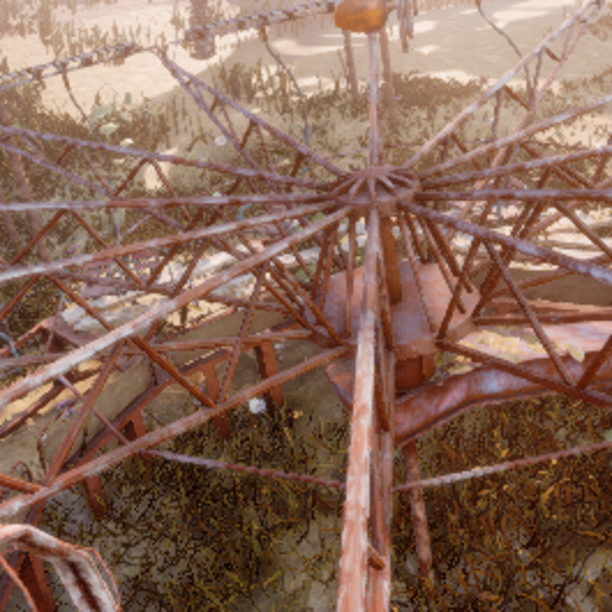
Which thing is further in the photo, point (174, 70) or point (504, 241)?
point (174, 70)

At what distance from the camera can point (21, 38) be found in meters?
28.8

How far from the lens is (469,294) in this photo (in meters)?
4.85

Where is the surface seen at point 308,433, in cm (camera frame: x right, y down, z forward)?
(-2, 135, 865)

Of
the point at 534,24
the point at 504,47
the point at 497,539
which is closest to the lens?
the point at 497,539

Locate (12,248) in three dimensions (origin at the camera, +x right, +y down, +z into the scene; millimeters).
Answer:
(-5831, -1181, 14105)

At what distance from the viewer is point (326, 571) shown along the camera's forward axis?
6440 mm

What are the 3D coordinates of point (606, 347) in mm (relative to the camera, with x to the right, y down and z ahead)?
(1181, 135, 3152)

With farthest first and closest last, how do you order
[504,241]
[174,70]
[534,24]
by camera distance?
[534,24]
[174,70]
[504,241]

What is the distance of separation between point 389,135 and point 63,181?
701cm

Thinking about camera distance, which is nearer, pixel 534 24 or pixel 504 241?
pixel 504 241

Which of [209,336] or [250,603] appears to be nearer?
[250,603]

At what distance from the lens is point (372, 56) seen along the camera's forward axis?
7.16m

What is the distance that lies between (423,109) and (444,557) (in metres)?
11.1

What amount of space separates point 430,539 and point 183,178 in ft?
37.8

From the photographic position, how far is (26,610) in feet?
22.5

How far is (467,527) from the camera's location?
6.55m

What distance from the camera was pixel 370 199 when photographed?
14.2ft

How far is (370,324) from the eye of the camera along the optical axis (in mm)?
2894

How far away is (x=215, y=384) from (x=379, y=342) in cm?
515

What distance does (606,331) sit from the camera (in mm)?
6370

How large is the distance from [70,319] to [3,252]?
218 inches

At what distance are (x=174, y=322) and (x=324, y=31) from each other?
19.3 meters
